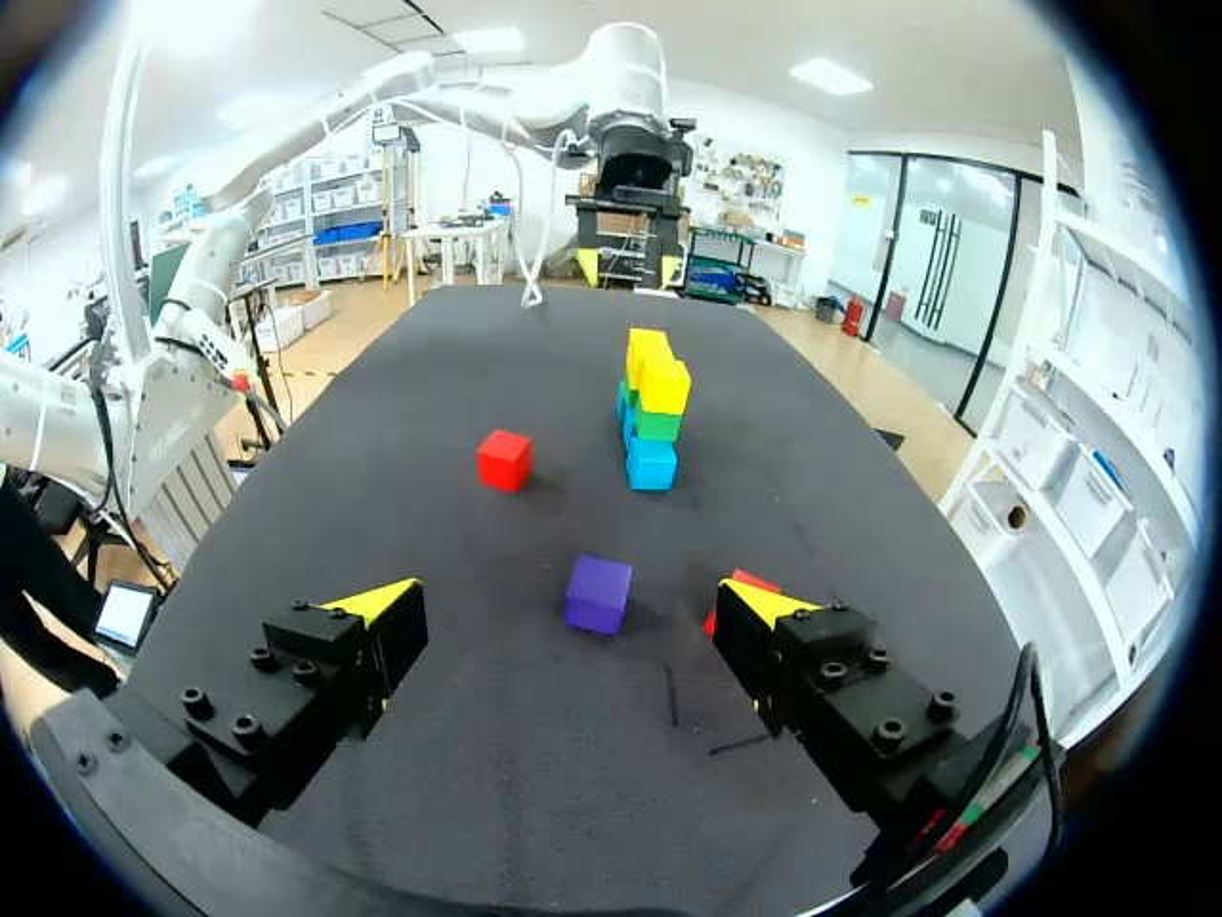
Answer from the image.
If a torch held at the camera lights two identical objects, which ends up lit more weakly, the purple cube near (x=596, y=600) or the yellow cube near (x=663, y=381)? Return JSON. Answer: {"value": "the yellow cube"}
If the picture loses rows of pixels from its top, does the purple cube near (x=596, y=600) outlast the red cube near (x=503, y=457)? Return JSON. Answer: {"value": "yes"}
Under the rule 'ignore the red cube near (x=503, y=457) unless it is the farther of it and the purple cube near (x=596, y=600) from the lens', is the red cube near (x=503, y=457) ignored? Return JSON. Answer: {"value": "no"}
